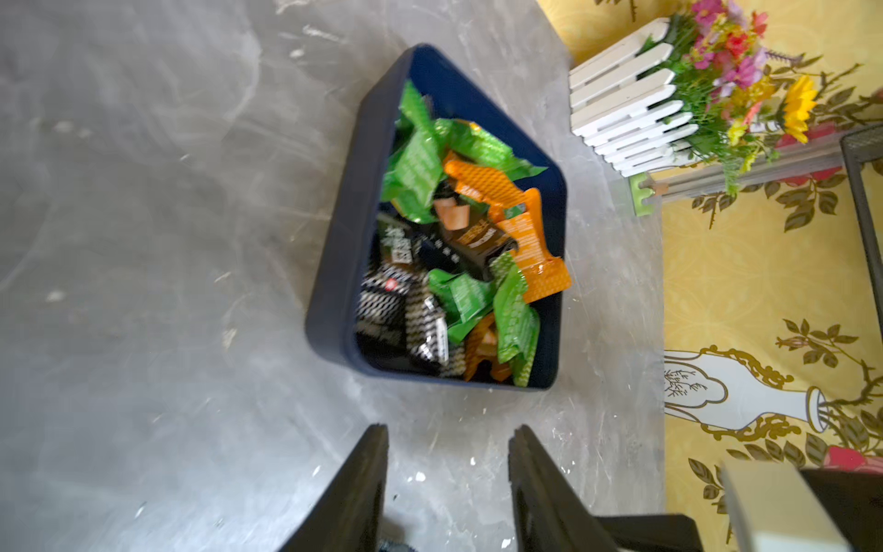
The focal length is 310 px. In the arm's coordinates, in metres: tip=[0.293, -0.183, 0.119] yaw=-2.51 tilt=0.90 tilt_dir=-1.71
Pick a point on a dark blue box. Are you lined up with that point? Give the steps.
Dark blue box: at (424, 66)
Going straight down, the gripper lands at: (313, 380)
Error right in the picture ≈ 0.047 m
Error up in the picture ≈ 0.188 m
Picture right, in the arm's axes = (cos(yaw), sin(yaw)) = (cos(-2.51), sin(-2.51)) = (-0.807, -0.590)
Picture up, in the arm's axes = (-sin(yaw), cos(yaw)) = (0.590, -0.807)
Move = error right × picture right + error up × picture up = 0.047 × (-0.807, -0.590) + 0.188 × (0.590, -0.807) = (0.073, -0.179) m
Goal = tip + move = (0.293, -0.183) + (0.073, -0.179) = (0.366, -0.362) m
Distance to move = √(0.073² + (-0.179)²) = 0.193 m
Lined up (within 0.02 m)? 0.193 ≥ 0.02, so no
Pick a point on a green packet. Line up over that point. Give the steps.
Green packet: at (516, 317)
Going straight down, the gripper lands at: (313, 380)
Error right in the picture ≈ 0.134 m
Error up in the picture ≈ 0.032 m
Picture right, in the arm's axes = (cos(yaw), sin(yaw)) = (cos(-2.51), sin(-2.51)) = (-0.807, -0.590)
Picture up, in the arm's axes = (-sin(yaw), cos(yaw)) = (0.590, -0.807)
Move = error right × picture right + error up × picture up = 0.134 × (-0.807, -0.590) + 0.032 × (0.590, -0.807) = (-0.089, -0.105) m
Goal = tip + move = (0.293, -0.183) + (-0.089, -0.105) = (0.204, -0.288) m
Distance to move = √((-0.089)² + (-0.105)²) = 0.138 m
Lined up before the move (within 0.02 m)? 0.138 ≥ 0.02, so no
